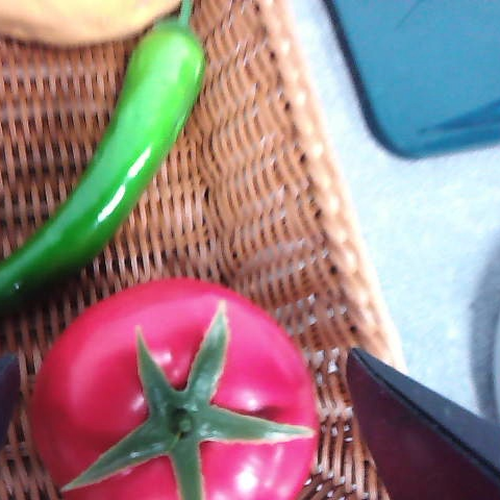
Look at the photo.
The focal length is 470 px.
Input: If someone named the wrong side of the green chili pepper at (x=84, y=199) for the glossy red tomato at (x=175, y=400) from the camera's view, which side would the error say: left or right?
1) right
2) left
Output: 2)
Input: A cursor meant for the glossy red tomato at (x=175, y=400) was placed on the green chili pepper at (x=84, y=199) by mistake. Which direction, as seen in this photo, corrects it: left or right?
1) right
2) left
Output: 1)
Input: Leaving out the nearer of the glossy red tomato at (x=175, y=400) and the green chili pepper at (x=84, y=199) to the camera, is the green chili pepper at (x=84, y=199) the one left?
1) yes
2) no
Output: 1)
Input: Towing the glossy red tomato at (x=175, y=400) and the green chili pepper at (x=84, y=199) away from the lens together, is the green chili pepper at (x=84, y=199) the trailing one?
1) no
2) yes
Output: 1)
